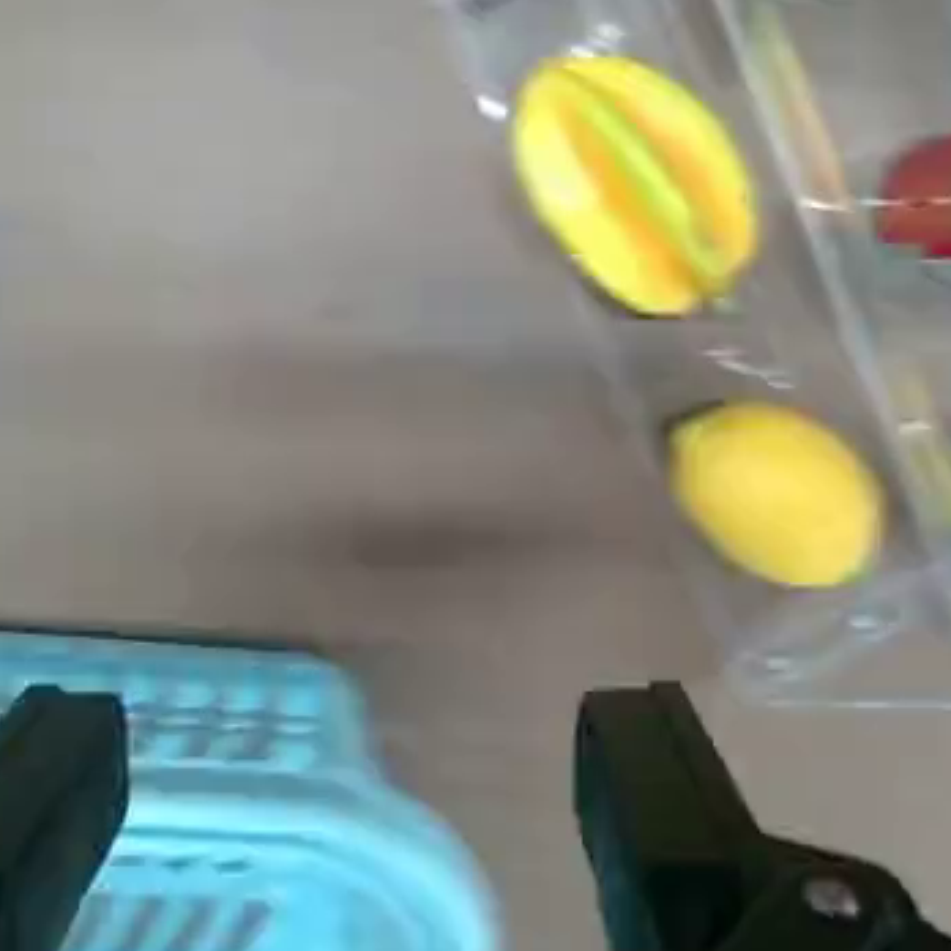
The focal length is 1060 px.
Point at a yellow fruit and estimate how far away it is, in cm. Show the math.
Pixel: (766, 485)
Endpoints: (701, 415), (857, 572)
Size in pixels = √((857 − 701)² + (572 − 415)²) = 221 px
True size ≈ 8.3 cm
Depth = focal length × true size / size in pixels = 1060 × 8.3 / 221 = 39.8 cm
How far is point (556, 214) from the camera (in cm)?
37.8
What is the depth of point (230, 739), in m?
0.331
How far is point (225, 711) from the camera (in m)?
0.366
